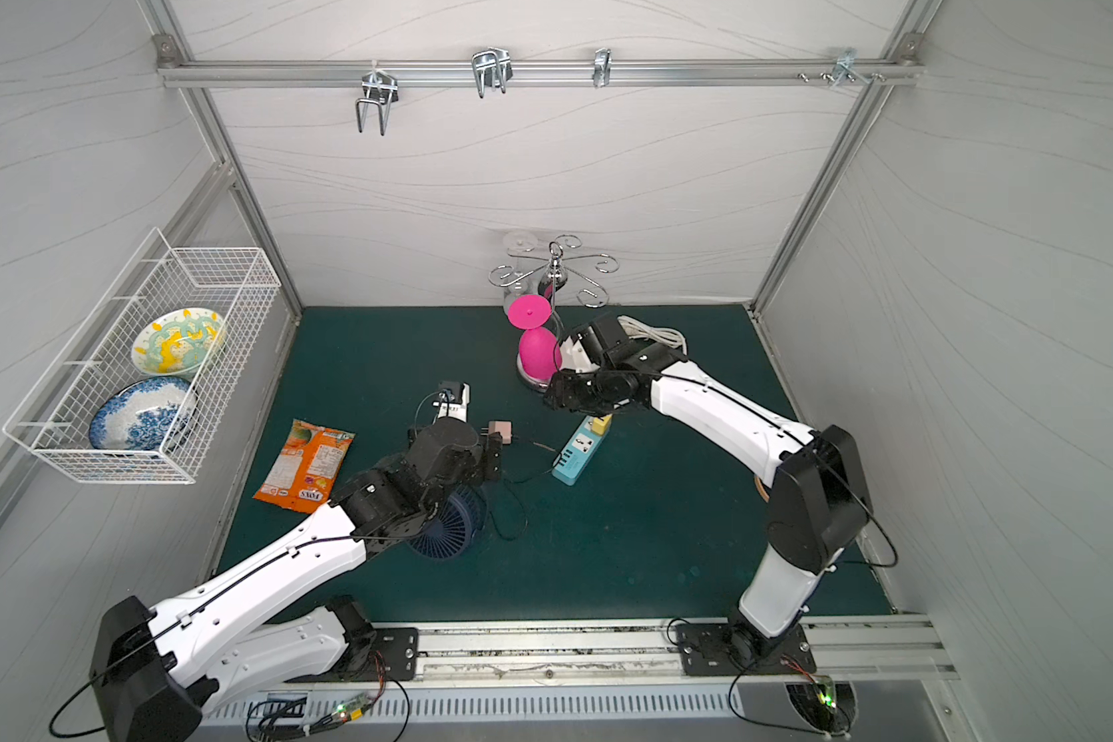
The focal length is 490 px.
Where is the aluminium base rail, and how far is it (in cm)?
(452, 652), 76.4 cm
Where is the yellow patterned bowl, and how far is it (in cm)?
(176, 342), 71.5 cm
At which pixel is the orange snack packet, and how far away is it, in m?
(309, 461), 0.935 m
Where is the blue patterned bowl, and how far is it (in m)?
(146, 413), 0.642 m
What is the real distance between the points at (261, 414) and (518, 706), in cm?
78.6
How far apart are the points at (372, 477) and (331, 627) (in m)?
0.24
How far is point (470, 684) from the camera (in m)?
0.73
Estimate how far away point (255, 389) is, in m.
1.09
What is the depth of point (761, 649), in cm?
65.3
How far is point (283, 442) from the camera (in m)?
0.97
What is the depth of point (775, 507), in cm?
49.7
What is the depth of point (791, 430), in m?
0.51
